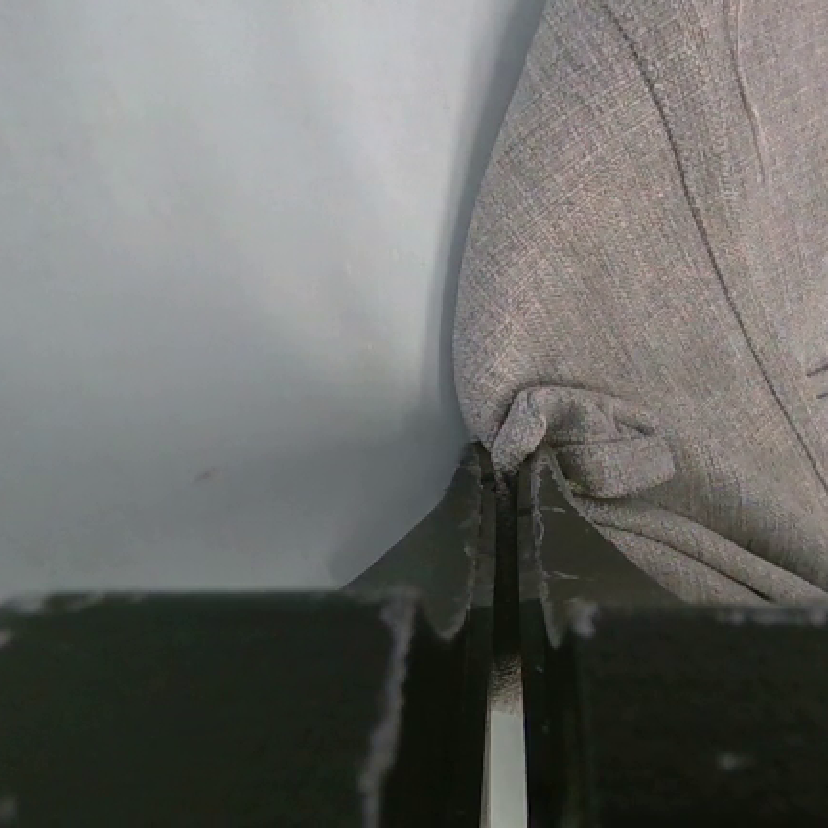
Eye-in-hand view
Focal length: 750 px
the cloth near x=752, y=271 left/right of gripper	Right.
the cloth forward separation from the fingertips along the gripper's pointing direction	2.1 inches.
